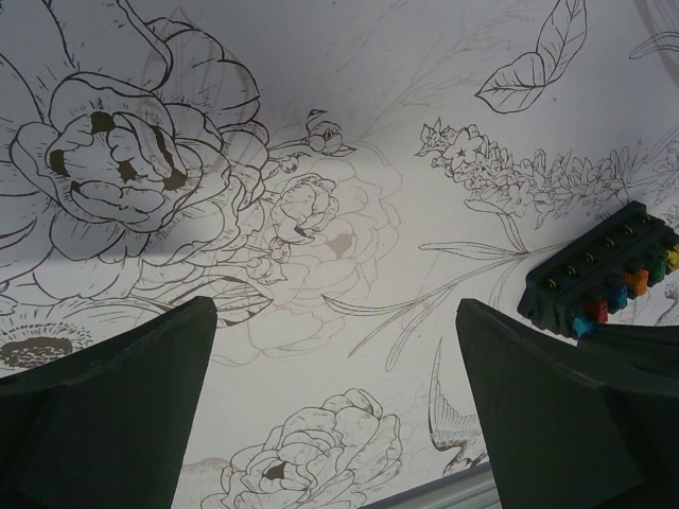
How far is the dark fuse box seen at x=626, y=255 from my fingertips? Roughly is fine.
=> 21 cm away.
